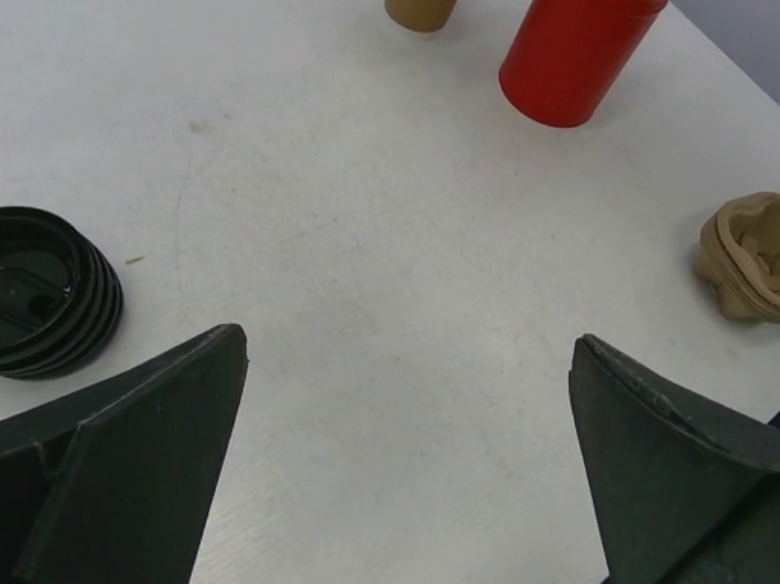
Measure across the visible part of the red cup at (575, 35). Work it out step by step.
Actual size ~ 9.6 cm
Opposite edges: (528, 10), (625, 61)
Apparent size = sqrt((625 - 528)**2 + (61 - 10)**2) = 110 px
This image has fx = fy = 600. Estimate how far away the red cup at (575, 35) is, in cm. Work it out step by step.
Depth = focal length * actual size / apparent size = 600 * 9.6 / 110 = 52.4 cm
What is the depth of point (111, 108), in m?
0.462
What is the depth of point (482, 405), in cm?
42.1
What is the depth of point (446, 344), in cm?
43.7
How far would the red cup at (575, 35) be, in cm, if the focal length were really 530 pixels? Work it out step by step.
Depth = focal length * actual size / apparent size = 530 * 9.6 / 110 = 46.3 cm
